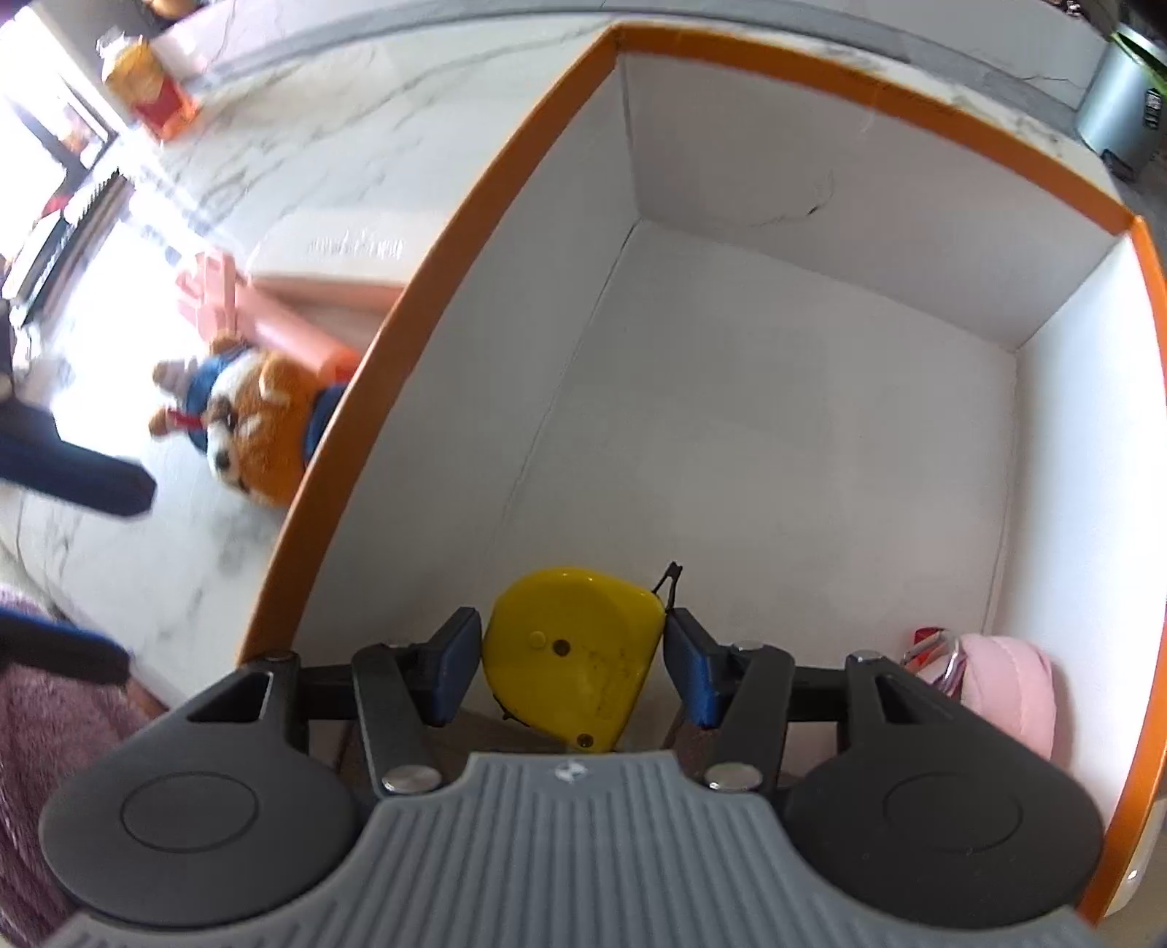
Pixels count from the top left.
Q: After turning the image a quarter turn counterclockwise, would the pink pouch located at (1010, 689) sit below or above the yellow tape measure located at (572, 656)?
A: Above
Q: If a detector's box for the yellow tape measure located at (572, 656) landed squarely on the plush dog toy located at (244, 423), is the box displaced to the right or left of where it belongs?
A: Left
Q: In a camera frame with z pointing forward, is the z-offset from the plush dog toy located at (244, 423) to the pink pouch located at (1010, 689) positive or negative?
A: Negative
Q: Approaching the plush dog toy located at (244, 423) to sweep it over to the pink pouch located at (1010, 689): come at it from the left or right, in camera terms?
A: Left
